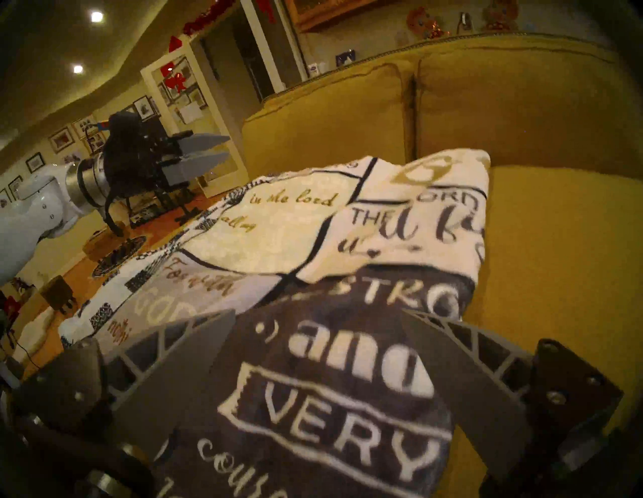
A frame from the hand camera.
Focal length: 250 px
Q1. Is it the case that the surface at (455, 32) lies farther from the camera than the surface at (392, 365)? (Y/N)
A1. Y.

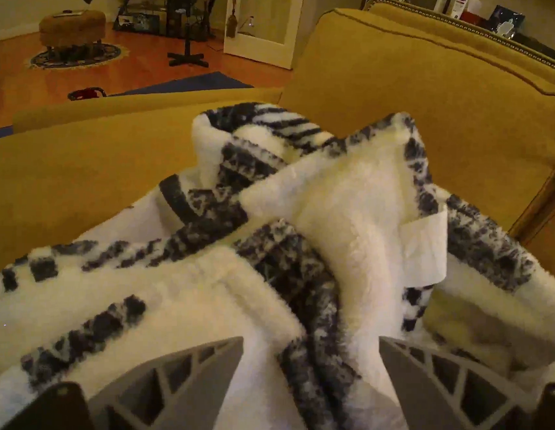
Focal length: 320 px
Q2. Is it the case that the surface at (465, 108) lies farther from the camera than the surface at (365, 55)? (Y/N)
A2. N.

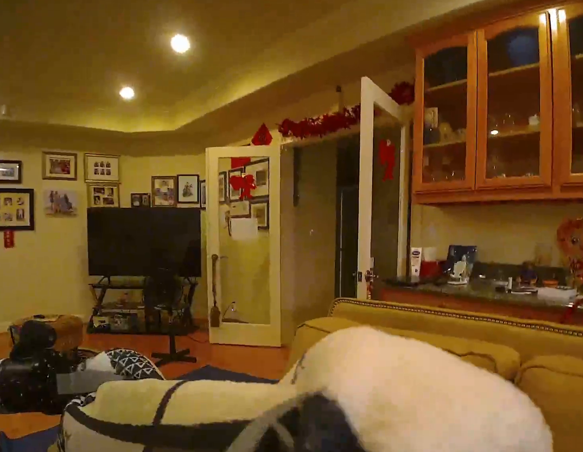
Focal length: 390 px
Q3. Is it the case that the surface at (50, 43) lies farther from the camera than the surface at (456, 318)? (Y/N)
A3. Y.

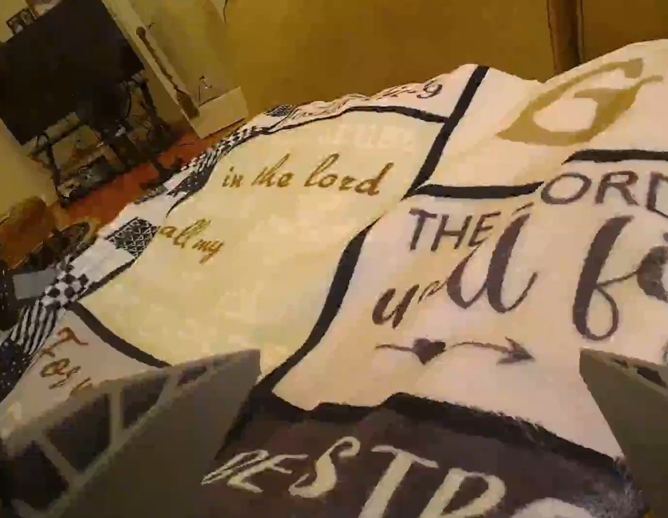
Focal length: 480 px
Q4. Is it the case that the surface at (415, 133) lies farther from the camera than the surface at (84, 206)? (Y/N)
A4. N.

